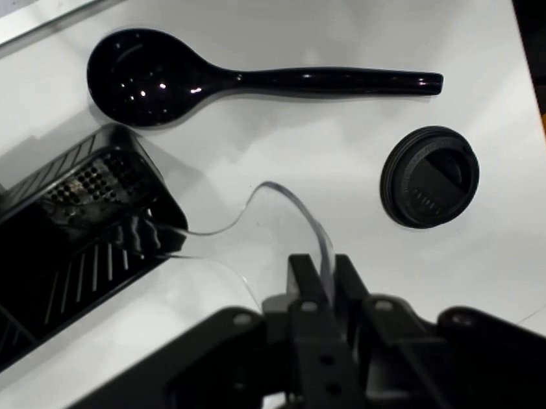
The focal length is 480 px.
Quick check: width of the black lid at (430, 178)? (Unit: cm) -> Looks like 7.5 centimeters.
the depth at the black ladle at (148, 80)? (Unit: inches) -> Somewhere near 11.4 inches.
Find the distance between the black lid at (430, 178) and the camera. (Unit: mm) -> The camera is 359 millimeters from the black lid at (430, 178).
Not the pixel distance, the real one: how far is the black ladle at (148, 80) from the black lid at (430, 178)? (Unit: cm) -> About 21.8 centimeters.
